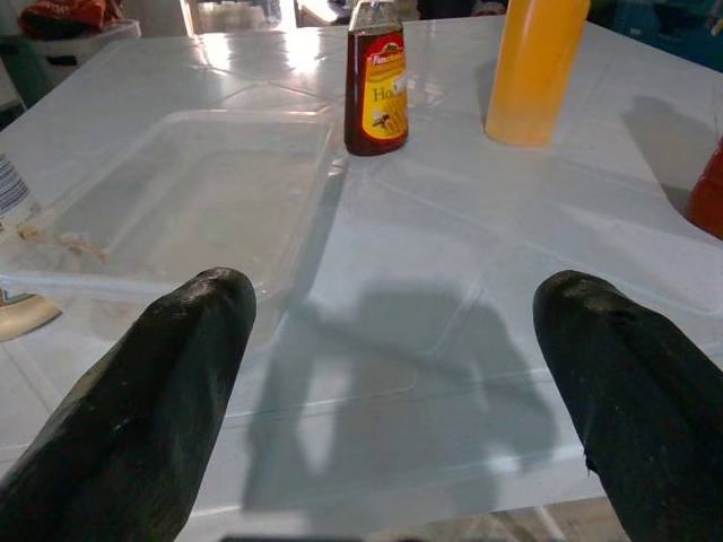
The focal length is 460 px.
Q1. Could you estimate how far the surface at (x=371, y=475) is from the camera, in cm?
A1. approx. 16.5 centimetres

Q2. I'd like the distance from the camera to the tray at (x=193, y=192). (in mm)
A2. approx. 315 millimetres

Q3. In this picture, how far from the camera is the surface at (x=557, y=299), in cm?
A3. approx. 9.4 centimetres

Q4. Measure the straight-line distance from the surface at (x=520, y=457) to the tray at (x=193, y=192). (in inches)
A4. approx. 10.2 inches

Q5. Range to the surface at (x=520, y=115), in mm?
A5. approx. 369 millimetres

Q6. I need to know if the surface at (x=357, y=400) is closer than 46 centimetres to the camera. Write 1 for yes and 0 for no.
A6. 1

